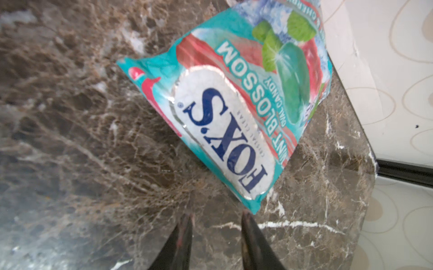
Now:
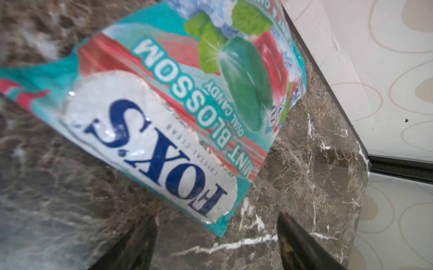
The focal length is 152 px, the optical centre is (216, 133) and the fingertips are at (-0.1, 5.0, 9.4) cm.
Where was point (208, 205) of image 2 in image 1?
[253, 183]
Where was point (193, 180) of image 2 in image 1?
[247, 159]
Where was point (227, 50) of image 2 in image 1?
[282, 53]
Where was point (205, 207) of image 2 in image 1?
[250, 184]
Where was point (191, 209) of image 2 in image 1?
[240, 184]
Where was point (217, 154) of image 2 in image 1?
[266, 139]
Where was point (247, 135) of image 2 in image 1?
[287, 126]
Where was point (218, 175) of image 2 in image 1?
[264, 157]
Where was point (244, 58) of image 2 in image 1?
[294, 60]
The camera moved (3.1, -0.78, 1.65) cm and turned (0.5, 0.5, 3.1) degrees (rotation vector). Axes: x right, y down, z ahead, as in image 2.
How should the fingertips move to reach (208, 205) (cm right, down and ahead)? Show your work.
Match in image 1: (253, 183)
Lens distortion: small
Corrected for the turn = (253, 183) rotated by (-0.5, -0.5, -3.1) degrees = (254, 182)
Disparity in x = 254 - 208 = 46 px
Pixels from centre = 254 - 216 = 38 px
Depth = (focal length * move right - pixels from centre * move ahead) / disparity = (152 * 3.1 - 38 * 1.65) / 46 = (471.2 - 62.7) / 46 = 408.5 / 46 = 8.9 cm
Right of the camera ≈ -0.4 cm
Down from the camera ≈ 4.0 cm
Offset = (right, down, depth) - fingertips = (-0.4, 4.0, 8.9) - (-0.1, 5.0, 9.4) = (-0.3, -1.0, -0.5) cm
Would closing now pinch that exact spot? maybe
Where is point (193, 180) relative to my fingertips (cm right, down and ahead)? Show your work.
Match in image 1: (247, 159)
Lens distortion: small
Corrected for the turn = (247, 159) rotated by (-0.5, -0.5, -3.1) degrees = (247, 159)
Disparity in x = 247 - 193 = 54 px
Pixels from centre = 247 - 216 = 31 px
Depth = (focal length * move right - pixels from centre * move ahead) / disparity = (152 * 3.1 - 31 * 1.65) / 54 = (471.2 - 51.15) / 54 = 420.05 / 54 = 7.8 cm
Right of the camera = (x - centre x) * depth / focal length = (193 - 216) * 7.8 / 152 = -1.2 cm
Down from the camera = (y - centre y) * depth / focal length = (180 - 133) * 7.8 / 152 = 2.4 cm
Offset = (right, down, depth) - fingertips = (-1.2, 2.4, 7.8) - (-0.1, 5.0, 9.4) = (-1.1, -2.6, -1.6) cm
Would closing now pinch that exact spot? no
